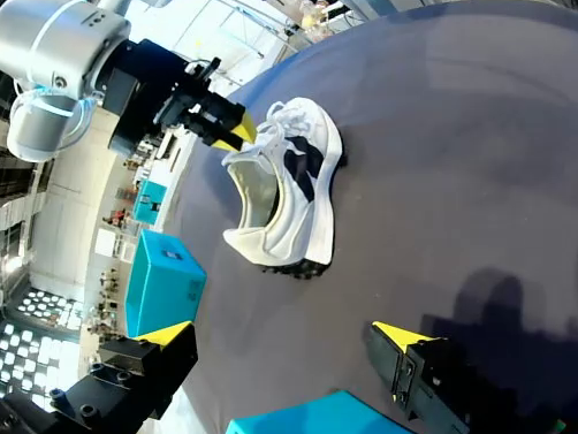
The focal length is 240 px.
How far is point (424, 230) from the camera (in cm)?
21.4
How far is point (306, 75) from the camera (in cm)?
47.0
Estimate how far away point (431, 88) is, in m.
0.23
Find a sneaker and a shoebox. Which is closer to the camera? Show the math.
Sneaker: at (283, 174), depth ≈ 27.6 cm
Shoebox: at (166, 283), depth ≈ 48.9 cm
Compare the depths: 27.6 < 48.9
Closer: sneaker
